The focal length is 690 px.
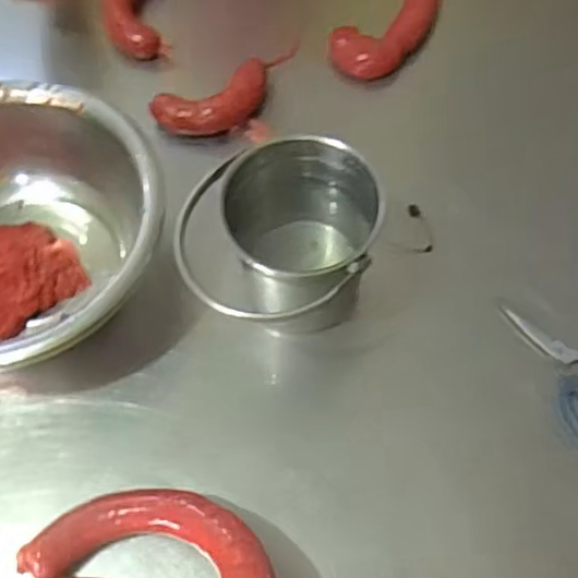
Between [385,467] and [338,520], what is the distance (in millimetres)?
64

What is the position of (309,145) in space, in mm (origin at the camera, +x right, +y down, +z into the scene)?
(16, -113, 572)

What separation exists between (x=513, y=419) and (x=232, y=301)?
0.283 meters

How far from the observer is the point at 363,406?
0.635 m

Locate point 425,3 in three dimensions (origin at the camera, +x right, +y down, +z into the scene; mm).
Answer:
(152, -313, 819)

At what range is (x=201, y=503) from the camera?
0.542 m

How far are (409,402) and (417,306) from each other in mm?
91

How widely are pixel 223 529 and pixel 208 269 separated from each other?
1.014ft

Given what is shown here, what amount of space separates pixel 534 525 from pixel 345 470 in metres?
0.168

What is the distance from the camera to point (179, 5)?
0.879 metres

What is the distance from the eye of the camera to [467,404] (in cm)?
62.5

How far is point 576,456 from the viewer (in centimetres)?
59.6

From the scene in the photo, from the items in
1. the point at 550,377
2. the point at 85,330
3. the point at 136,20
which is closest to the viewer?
the point at 85,330

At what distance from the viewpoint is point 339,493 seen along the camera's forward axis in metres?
0.612

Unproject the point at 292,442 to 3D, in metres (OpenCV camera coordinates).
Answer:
(0.004, 0.145, 0.639)

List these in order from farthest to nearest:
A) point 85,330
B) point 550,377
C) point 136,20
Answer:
point 136,20 > point 550,377 > point 85,330

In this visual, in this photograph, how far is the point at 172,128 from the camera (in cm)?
77.3

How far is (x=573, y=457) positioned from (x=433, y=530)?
136mm

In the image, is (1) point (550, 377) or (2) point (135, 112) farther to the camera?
(2) point (135, 112)

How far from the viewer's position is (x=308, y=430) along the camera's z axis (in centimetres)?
64.0

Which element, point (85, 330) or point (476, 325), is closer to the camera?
point (85, 330)

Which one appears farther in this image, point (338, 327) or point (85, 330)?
point (338, 327)

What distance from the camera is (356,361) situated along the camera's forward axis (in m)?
0.648
